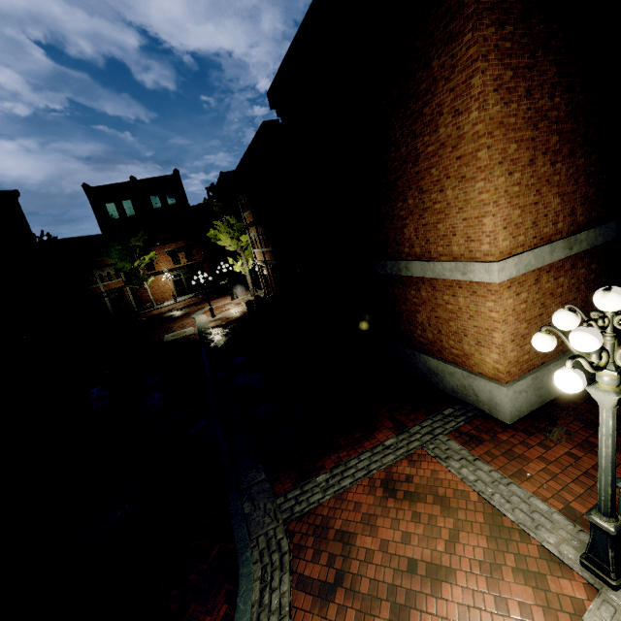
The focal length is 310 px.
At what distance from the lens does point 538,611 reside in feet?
12.2

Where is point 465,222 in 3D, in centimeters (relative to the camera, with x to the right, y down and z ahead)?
(311, -176, 623)

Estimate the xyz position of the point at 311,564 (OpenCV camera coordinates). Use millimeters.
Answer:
(23, 3949, 4832)

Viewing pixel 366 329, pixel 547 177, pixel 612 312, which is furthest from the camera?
pixel 366 329

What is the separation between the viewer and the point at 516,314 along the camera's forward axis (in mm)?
6328

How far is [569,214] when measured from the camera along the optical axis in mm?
6449

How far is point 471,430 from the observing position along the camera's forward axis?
673cm

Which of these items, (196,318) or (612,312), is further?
(196,318)

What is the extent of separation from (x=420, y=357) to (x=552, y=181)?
499 cm

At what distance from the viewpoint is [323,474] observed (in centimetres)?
645

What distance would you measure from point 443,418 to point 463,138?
590 cm

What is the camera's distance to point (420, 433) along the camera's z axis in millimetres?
6961

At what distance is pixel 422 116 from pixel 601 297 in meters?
5.17

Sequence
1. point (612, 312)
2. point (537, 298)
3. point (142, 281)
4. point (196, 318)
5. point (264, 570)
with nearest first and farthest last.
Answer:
1. point (612, 312)
2. point (264, 570)
3. point (537, 298)
4. point (196, 318)
5. point (142, 281)

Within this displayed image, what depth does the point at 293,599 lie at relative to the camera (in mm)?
4484

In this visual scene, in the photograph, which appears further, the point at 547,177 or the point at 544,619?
the point at 547,177

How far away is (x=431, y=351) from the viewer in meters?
8.46

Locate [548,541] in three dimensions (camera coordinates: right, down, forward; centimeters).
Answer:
(334, 324, 435)

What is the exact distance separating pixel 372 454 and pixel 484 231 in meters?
5.07

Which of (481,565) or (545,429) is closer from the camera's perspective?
(481,565)

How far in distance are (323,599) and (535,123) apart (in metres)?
8.59

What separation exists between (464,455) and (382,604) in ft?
9.91

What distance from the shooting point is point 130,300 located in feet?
127
